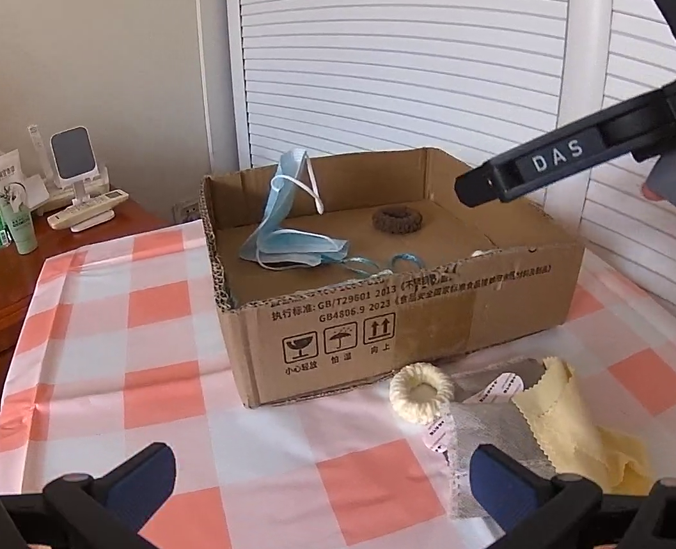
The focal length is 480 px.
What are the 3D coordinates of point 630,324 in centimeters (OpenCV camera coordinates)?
(24.7, 3.5, 34.7)

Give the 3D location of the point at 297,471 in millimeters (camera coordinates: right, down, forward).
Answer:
(-22, 108, 245)

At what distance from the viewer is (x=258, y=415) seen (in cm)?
28.1

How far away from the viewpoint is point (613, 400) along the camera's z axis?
0.917 ft

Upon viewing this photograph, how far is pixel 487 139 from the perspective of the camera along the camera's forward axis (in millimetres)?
614

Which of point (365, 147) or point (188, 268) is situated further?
point (365, 147)

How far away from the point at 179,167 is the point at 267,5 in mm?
421

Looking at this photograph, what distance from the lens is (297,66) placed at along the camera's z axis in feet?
2.757

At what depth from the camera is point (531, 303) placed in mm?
315

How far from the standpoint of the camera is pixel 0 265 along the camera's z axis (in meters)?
0.577

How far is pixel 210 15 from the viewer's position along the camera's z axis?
0.910m

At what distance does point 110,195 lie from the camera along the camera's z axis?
70.8 cm

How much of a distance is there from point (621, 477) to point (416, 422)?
12.4cm

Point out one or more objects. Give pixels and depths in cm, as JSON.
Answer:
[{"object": "checked tablecloth", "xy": [277, 502], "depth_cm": 22.9}]

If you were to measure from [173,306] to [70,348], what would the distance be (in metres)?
0.094

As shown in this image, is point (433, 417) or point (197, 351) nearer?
point (433, 417)

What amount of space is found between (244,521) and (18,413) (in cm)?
18.8

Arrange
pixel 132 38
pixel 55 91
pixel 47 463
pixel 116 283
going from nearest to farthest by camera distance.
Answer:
pixel 47 463 → pixel 116 283 → pixel 55 91 → pixel 132 38
